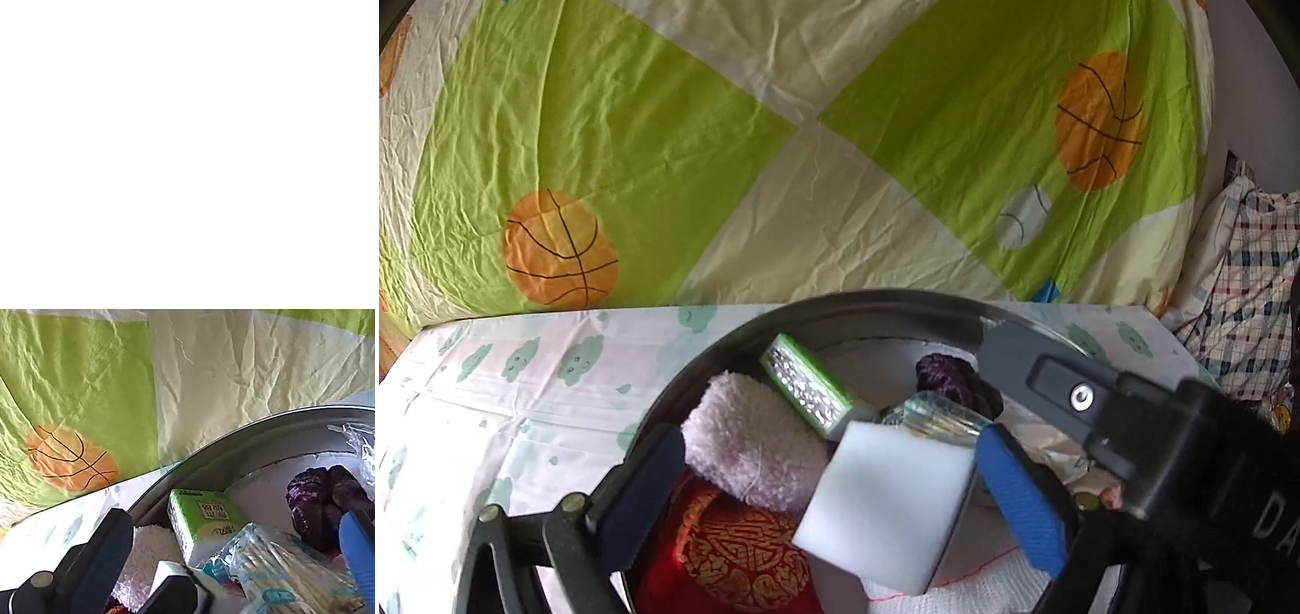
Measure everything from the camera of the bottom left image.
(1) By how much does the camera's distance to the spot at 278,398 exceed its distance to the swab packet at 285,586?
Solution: Roughly 20 cm.
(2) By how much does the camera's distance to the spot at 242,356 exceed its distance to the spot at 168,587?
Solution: Roughly 18 cm.
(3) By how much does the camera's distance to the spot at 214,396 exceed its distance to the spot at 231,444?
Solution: Roughly 9 cm.
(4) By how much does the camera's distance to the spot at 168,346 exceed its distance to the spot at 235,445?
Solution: Roughly 5 cm.
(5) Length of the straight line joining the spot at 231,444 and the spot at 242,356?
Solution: Roughly 11 cm.
